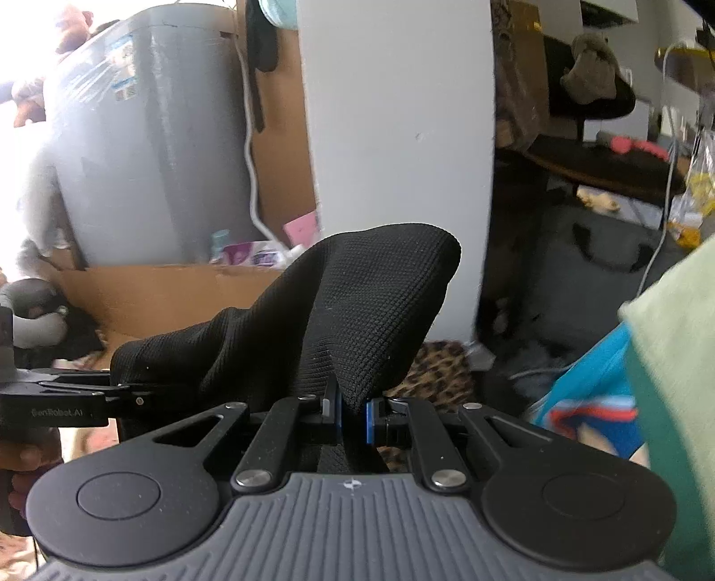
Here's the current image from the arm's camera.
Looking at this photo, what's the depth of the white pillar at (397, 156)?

40.3cm.

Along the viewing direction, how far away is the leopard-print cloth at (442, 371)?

49.6cm.

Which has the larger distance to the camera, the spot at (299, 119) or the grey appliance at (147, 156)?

The spot at (299, 119).

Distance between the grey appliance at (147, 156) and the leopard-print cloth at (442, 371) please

69.3cm.

